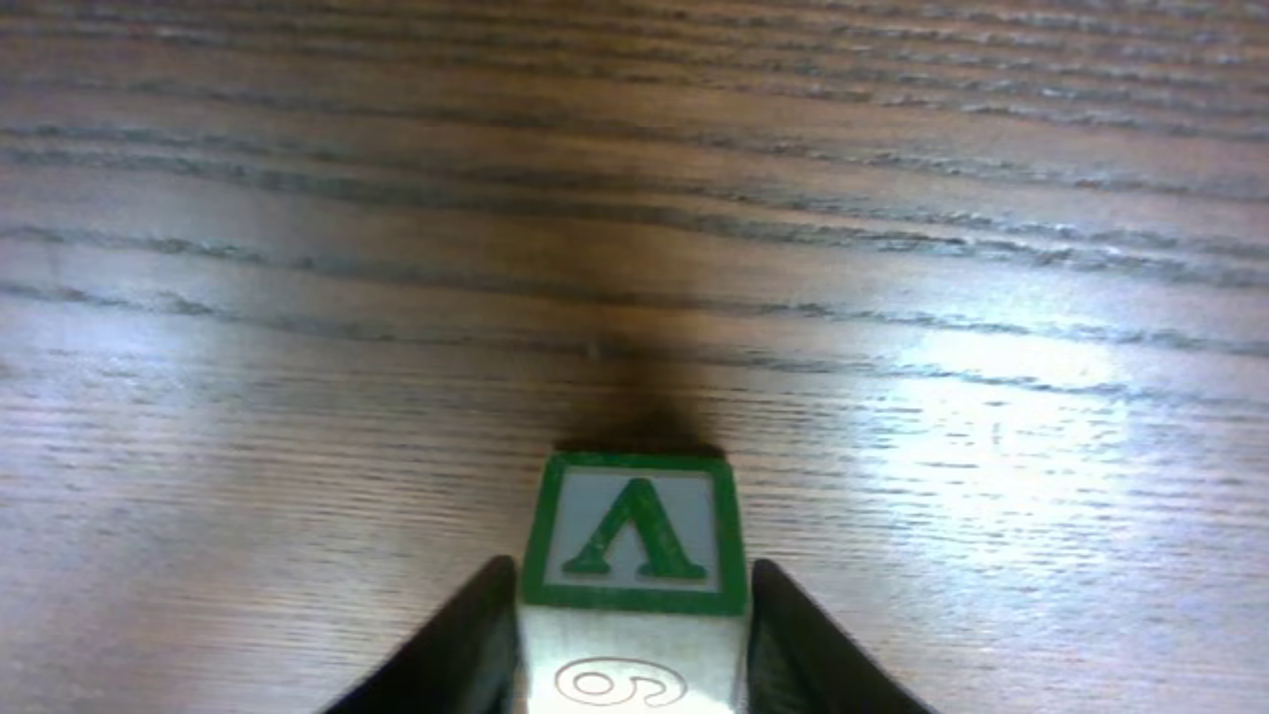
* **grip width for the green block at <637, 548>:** 0.028 m
